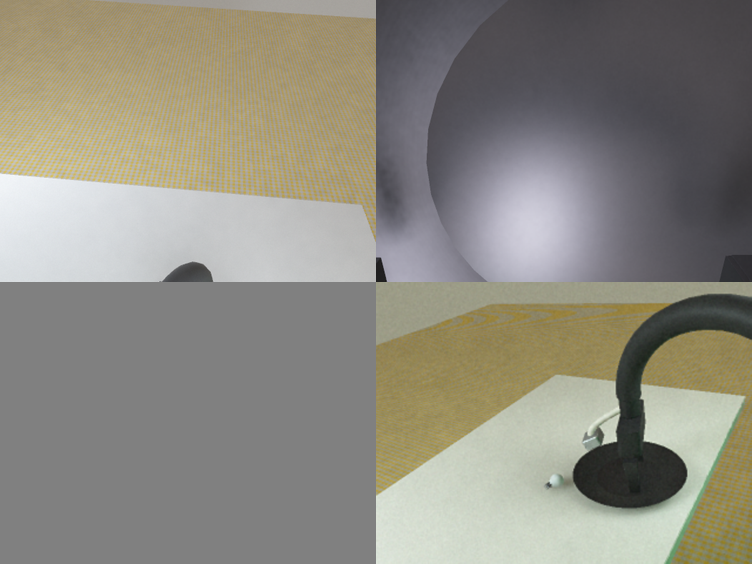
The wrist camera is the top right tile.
Input: Kindly provide the distance between point 468,1 and point 544,192. [cm] Number only.
Output: 6.5
Input: Going by depth from the camera, is point 376,224 the nearer one relative to point 468,1?
Output: no
Input: How far off is the plate at 563,143 from whoever took this picture? [cm] Number only.
Output: 10.9
Input: Which is at less depth: point 544,192 or point 480,39?
Output: point 480,39
Input: Need depth of point 589,268 from the camera. [cm] Number only.
Output: 13.1
